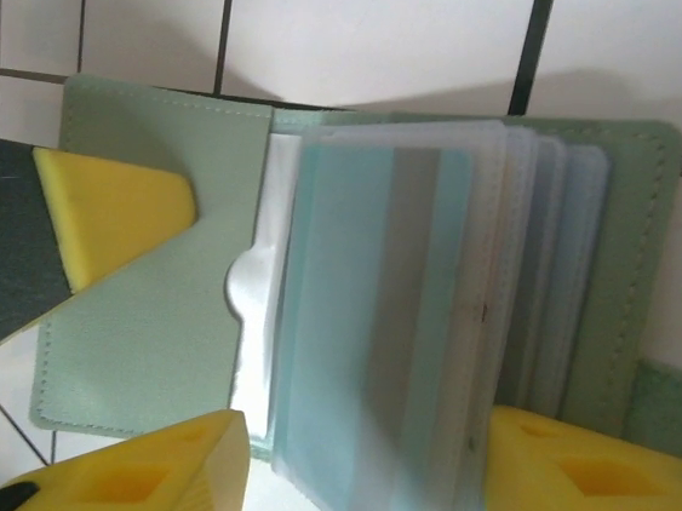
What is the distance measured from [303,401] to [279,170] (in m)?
0.064

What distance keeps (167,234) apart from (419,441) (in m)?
0.085

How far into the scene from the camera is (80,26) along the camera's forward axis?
8.35 inches

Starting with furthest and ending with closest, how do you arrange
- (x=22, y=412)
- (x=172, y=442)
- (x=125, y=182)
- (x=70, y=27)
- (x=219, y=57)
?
(x=22, y=412)
(x=70, y=27)
(x=219, y=57)
(x=125, y=182)
(x=172, y=442)

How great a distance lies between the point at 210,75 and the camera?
159 mm

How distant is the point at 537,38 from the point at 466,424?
0.077m

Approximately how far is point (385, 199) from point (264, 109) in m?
0.057

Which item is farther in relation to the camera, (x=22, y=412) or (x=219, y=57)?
(x=22, y=412)

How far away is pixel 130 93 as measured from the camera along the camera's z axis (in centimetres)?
13.6

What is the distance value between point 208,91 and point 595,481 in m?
0.150

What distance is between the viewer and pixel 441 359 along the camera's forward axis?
90 millimetres

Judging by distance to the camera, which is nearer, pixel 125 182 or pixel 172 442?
pixel 172 442

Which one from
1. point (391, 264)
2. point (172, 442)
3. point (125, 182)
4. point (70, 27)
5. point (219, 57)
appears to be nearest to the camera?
point (172, 442)

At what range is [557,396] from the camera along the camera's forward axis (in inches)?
3.49

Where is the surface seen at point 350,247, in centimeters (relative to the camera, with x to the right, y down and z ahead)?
(0.2, -0.2, 10.8)

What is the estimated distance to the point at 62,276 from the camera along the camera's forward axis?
0.114m

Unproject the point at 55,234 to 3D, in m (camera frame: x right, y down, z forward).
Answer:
(-0.067, -0.005, 0.112)

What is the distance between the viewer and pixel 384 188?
99mm

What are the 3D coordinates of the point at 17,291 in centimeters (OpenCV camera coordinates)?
(-7.5, 0.8, 11.1)

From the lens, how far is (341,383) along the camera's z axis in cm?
11.1

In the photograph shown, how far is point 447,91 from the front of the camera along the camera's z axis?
0.108m
